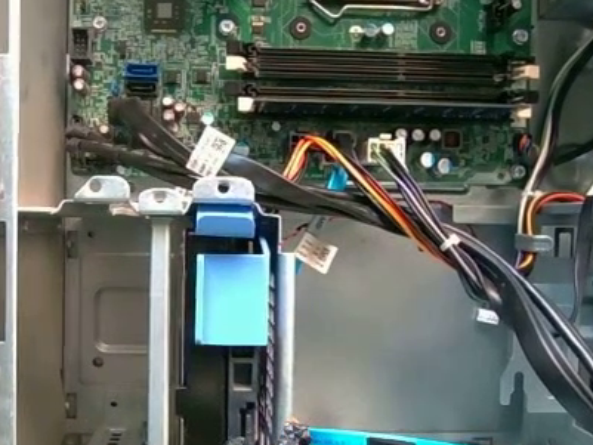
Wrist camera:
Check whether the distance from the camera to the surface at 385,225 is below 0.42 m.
Yes.

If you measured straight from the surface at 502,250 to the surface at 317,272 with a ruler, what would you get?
About 0.103 m.

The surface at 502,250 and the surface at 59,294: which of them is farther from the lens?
The surface at 502,250 sits farther back.

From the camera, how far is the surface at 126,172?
Looks like 0.297 m.

